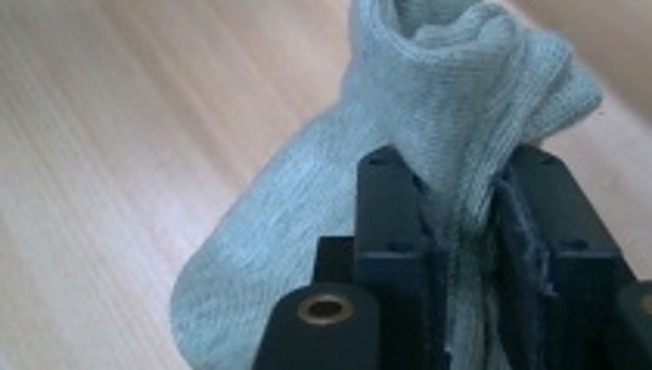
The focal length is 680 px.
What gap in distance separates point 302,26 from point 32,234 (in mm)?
101

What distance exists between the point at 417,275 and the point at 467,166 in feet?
0.09

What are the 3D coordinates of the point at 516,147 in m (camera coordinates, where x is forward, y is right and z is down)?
(0.094, 0.027, -0.005)

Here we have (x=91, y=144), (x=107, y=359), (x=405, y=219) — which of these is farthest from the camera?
(x=91, y=144)

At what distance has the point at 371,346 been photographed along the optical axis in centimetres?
6.1

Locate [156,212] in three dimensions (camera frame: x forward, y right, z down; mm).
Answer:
(198, -47, 8)

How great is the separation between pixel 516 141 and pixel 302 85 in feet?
0.36

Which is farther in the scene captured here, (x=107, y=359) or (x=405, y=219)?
(x=107, y=359)

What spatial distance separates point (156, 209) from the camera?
0.20m

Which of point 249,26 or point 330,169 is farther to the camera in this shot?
point 249,26

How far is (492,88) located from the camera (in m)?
0.09

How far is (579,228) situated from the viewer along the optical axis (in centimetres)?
7.5

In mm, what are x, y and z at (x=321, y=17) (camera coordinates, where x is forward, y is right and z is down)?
(198, -1, -50)

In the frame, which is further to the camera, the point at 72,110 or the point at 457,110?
the point at 72,110

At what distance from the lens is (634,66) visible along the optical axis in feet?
0.54

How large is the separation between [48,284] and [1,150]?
49mm

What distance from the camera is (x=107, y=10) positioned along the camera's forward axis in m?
0.22

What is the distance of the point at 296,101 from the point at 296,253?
0.09 m

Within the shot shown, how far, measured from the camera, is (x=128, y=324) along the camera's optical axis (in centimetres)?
19.1

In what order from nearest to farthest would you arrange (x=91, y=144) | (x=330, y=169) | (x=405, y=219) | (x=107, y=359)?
(x=405, y=219)
(x=330, y=169)
(x=107, y=359)
(x=91, y=144)

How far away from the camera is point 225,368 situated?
0.11 m

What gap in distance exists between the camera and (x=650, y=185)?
15.6 centimetres
